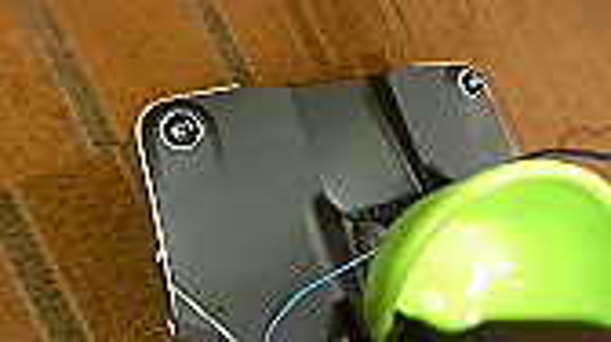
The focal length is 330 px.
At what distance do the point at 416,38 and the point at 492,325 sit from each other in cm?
106.4

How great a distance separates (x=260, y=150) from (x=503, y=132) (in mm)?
494

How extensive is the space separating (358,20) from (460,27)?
31.6 cm

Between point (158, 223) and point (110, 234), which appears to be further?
point (110, 234)

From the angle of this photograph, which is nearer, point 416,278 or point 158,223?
point 416,278

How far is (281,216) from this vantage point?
439 mm

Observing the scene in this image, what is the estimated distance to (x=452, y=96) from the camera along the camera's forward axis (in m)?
0.631

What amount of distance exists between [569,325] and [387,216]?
40.4 cm

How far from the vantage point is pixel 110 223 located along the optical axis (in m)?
0.639

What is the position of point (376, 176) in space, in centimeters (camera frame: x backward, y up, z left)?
(-54.3, -0.9, -11.7)

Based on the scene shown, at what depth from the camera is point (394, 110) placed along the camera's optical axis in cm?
58.8

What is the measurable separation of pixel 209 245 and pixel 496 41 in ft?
3.631

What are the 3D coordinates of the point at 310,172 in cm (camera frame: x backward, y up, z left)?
(-47.2, -0.3, -0.8)

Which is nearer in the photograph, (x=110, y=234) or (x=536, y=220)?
(x=536, y=220)

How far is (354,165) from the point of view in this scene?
534mm

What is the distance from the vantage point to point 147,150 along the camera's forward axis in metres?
0.420

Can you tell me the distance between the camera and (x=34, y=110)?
626 mm

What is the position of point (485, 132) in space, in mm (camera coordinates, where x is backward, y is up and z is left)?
(-637, 74, -348)

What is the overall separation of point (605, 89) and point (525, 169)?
1.466 meters

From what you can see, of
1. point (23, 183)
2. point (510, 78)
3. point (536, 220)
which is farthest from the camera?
point (510, 78)

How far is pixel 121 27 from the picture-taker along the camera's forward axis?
70.7cm

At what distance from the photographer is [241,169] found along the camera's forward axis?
0.444 metres

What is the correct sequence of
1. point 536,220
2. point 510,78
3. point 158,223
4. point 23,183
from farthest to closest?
1. point 510,78
2. point 23,183
3. point 158,223
4. point 536,220
